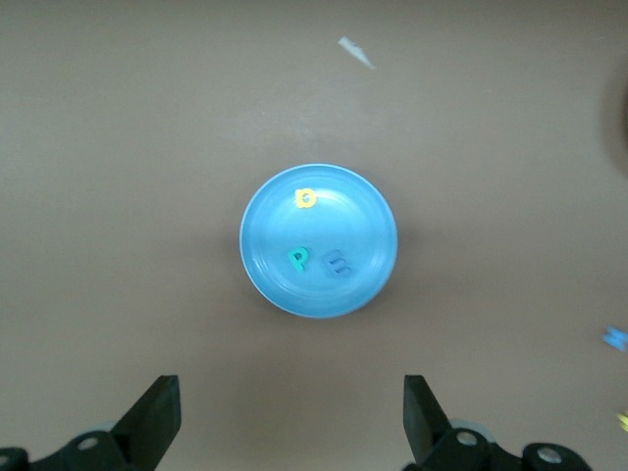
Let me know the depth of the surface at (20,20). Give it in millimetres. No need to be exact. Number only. 461
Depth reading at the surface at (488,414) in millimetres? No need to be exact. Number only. 538
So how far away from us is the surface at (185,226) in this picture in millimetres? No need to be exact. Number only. 500
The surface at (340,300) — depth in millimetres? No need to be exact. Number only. 500
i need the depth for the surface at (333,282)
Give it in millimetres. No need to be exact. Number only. 502
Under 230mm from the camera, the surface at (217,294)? nope
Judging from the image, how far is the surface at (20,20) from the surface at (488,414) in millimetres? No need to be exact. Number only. 799
